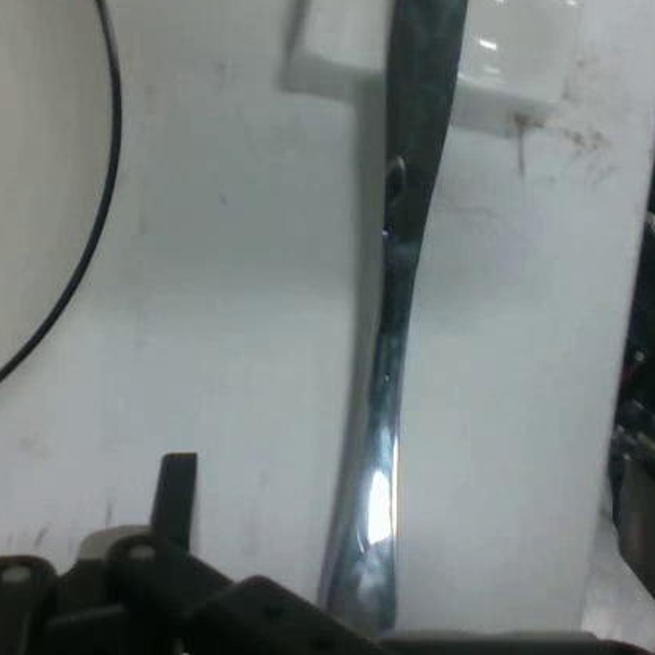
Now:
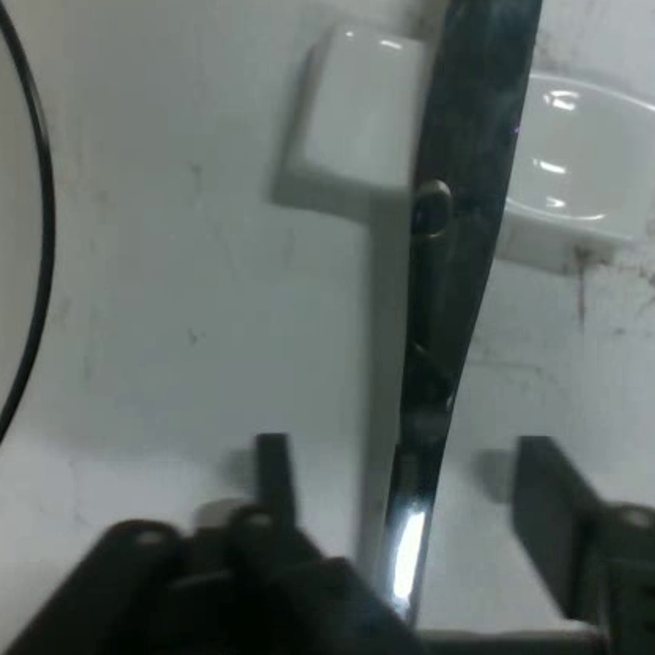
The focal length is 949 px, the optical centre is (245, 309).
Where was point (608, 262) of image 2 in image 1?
[541, 125]
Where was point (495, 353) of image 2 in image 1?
[455, 200]
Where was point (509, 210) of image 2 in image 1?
[460, 82]
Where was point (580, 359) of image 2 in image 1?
[521, 202]
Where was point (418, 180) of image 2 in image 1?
[391, 64]
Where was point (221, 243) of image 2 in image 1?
[241, 123]
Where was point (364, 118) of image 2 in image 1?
[348, 17]
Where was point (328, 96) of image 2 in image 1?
[320, 1]
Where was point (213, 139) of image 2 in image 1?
[232, 41]
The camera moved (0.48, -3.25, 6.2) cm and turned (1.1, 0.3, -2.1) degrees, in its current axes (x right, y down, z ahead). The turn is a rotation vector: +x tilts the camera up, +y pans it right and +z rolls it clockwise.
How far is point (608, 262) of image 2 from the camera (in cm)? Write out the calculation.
In image 1: (541, 125)
Lens distortion: small
Corrected for the turn = (541, 125) rotated by (-1.1, -0.3, 2.1) degrees = (541, 155)
Parallax in y = 155 - 262 = -107 px
Pixels from centre = 155 - 309 = -154 px
Depth = (focal length * move down - pixels from centre * move ahead) / parallax = (949 * (-3.25) - (-154) * 6.2) / (-107) = (-3084.25 - (-954.8)) / (-107) = -2129.45 / (-107) = 19.9 cm
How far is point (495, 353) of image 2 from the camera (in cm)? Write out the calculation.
In image 1: (455, 200)
Lens distortion: small
Corrected for the turn = (455, 200) rotated by (-1.1, -0.3, 2.1) degrees = (453, 226)
Parallax in y = 226 - 353 = -127 px
Pixels from centre = 226 - 309 = -83 px
Depth = (focal length * move down - pixels from centre * move ahead) / parallax = (949 * (-3.25) - (-83) * 6.2) / (-127) = (-3084.25 - (-514.6)) / (-127) = -2569.65 / (-127) = 20.2 cm
